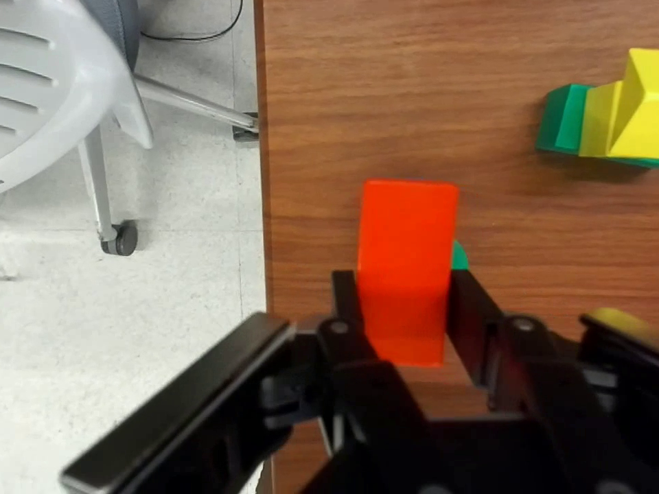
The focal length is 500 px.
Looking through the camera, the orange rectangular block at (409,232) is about 16 cm away.
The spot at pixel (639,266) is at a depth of 26 cm.
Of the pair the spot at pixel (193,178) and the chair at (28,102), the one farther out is the spot at pixel (193,178).
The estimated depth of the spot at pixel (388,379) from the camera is 10 cm.
